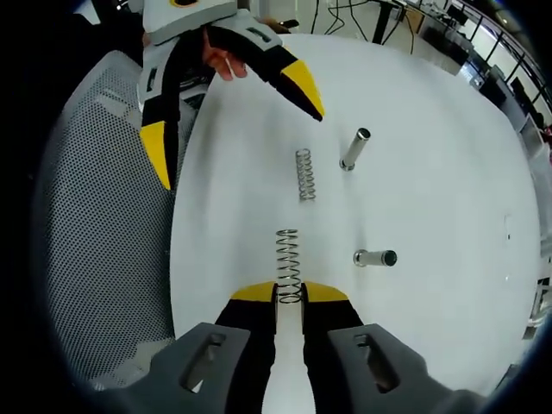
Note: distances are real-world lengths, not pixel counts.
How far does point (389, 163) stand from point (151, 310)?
33.6 cm

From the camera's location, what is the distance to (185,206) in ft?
0.610

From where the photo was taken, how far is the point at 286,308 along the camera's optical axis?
0.491 feet

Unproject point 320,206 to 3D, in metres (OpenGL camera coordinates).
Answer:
(0.037, -0.002, -0.176)

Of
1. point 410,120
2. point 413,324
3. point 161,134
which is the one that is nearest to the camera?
point 161,134

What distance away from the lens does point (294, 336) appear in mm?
141

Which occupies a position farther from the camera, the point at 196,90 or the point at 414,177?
the point at 196,90

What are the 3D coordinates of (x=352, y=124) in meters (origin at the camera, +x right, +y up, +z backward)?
(0.087, 0.101, -0.203)

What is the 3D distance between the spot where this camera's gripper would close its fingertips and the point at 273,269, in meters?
0.038

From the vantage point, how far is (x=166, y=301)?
6.89 inches

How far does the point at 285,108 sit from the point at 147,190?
0.202 meters

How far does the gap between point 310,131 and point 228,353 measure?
0.214 metres

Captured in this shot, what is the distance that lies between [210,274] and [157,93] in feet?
0.548

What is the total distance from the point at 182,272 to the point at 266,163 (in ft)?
0.495

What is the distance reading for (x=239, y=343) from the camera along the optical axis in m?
0.048

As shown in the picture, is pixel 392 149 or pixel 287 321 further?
pixel 392 149

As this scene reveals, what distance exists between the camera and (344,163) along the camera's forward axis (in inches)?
7.10

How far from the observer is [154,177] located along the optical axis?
0.184 m

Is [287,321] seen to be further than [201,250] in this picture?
No

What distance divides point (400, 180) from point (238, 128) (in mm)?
206

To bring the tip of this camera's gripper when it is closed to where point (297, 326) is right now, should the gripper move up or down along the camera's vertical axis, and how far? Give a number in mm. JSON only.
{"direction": "down", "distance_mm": 52}

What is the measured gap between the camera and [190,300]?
0.156 meters

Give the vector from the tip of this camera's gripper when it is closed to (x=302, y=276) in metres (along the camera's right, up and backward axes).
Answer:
(0.014, -0.004, -0.032)

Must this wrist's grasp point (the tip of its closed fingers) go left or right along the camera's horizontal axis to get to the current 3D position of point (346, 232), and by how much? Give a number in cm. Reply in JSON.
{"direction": "right", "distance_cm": 5.7}

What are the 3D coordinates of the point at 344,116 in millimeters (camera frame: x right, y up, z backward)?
(80, 115, -207)

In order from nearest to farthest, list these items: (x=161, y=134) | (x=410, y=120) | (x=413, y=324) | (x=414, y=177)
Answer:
(x=161, y=134) → (x=413, y=324) → (x=414, y=177) → (x=410, y=120)

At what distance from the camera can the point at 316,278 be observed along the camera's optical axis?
156 millimetres
